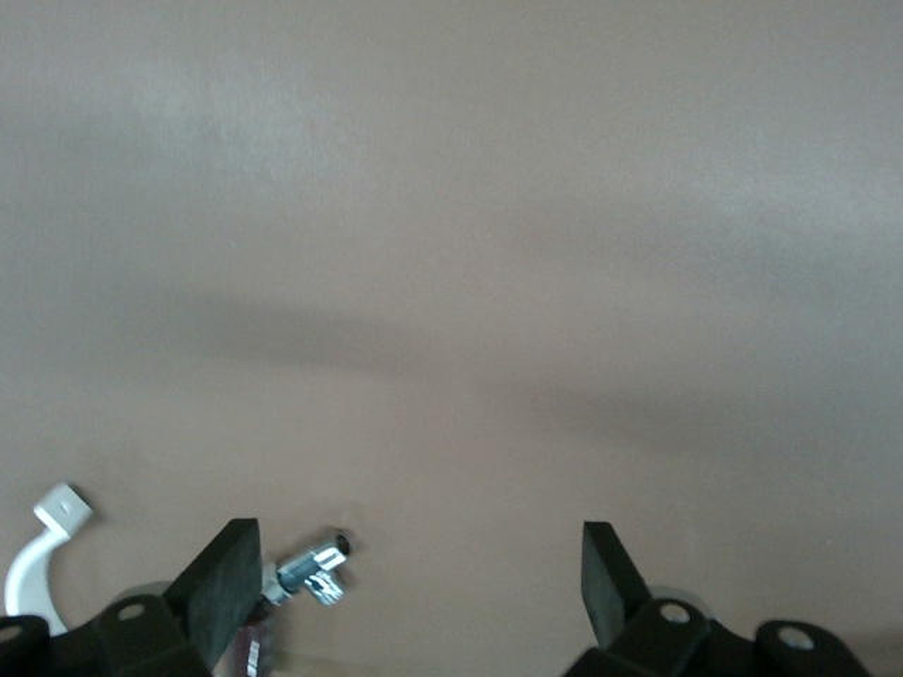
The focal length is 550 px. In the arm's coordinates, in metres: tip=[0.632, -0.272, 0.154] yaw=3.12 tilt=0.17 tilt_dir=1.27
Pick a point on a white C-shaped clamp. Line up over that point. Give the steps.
White C-shaped clamp: at (61, 508)
Spot straight below the gripper: (450, 383)
Offset right in the image ≈ -0.247 m
Offset up in the image ≈ -0.080 m
Image right, in the arm's axes = (cos(yaw), sin(yaw)) = (cos(3.12), sin(3.12)) = (-1.000, 0.022)
Image up, in the arm's axes = (-sin(yaw), cos(yaw)) = (-0.022, -1.000)
Move = offset right · image right + offset up · image up = -0.247 · (-1.000, 0.022) + (-0.080) · (-0.022, -1.000) = (0.249, 0.075) m
New position = tip + move = (0.632, -0.272) + (0.249, 0.075) = (0.881, -0.197) m
Length of the move = √(0.249² + 0.075²) = 0.260 m
Lined up to begin with (within 0.02 m)? 0.260 ≥ 0.02, so no
